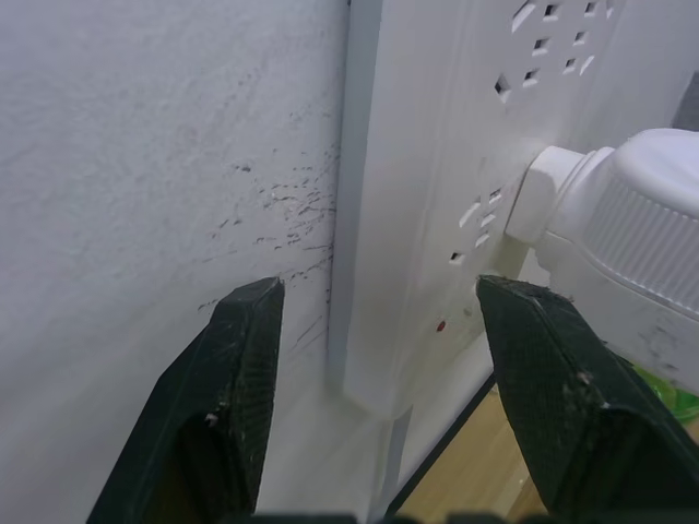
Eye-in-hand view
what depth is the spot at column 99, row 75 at The spot at column 99, row 75 sits about 66 mm away.
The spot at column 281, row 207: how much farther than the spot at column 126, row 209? It's 24 mm farther away.
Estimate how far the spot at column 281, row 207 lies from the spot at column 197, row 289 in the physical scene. Roughly 27 mm in a straight line.
